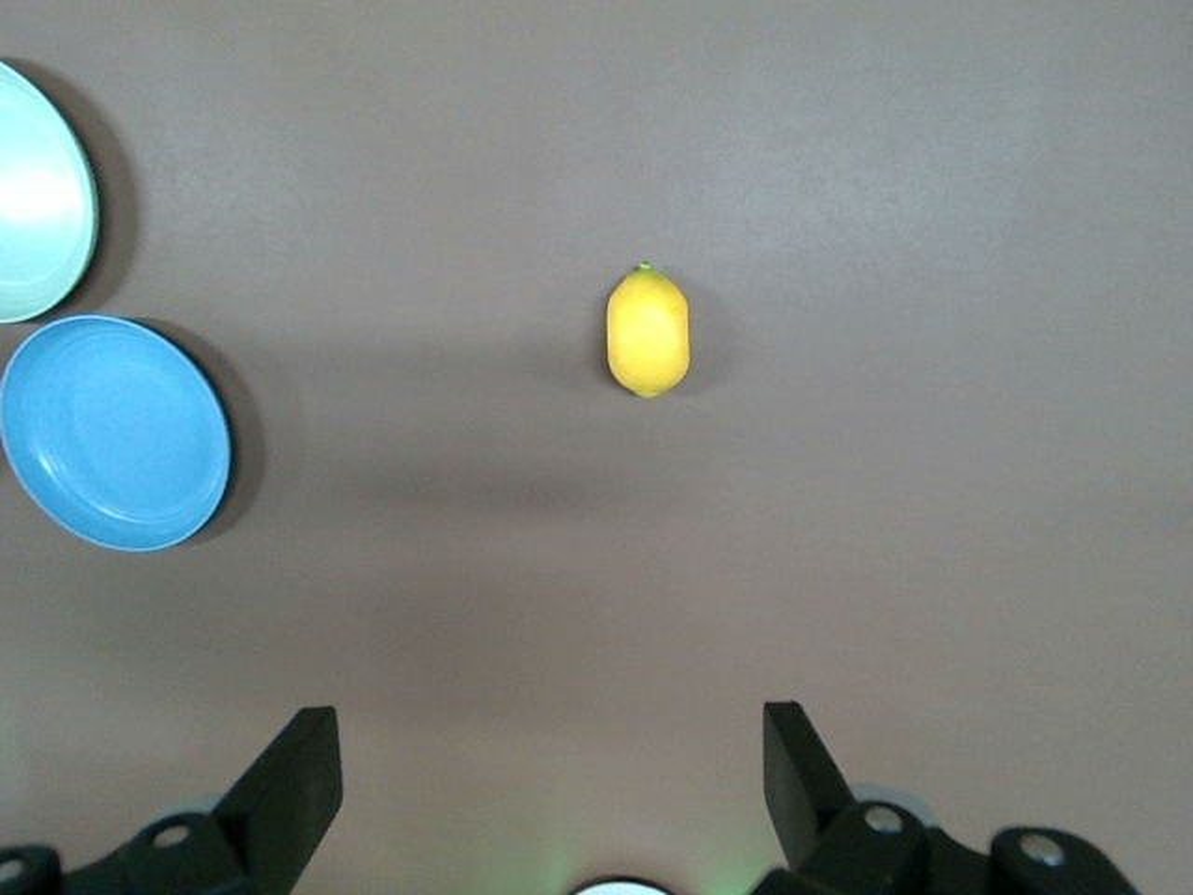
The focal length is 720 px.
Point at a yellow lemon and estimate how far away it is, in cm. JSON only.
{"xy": [649, 330], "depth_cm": 47.2}
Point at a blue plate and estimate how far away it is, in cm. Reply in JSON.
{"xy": [110, 433], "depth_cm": 60.7}
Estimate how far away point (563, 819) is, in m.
0.662
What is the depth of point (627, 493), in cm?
57.4
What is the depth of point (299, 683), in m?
0.658
